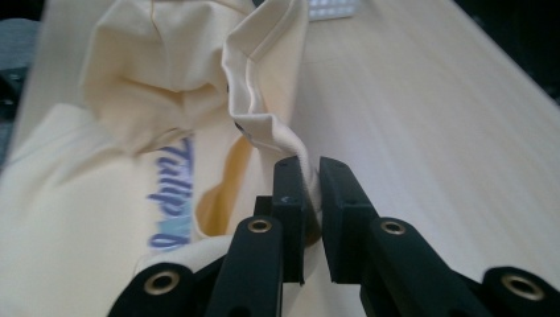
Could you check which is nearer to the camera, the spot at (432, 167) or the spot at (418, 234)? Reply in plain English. Should be the spot at (418, 234).
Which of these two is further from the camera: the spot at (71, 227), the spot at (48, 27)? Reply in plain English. My answer is the spot at (48, 27).
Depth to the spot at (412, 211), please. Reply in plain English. About 26.3 cm.
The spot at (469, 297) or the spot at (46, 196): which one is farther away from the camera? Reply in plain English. The spot at (46, 196) is farther.
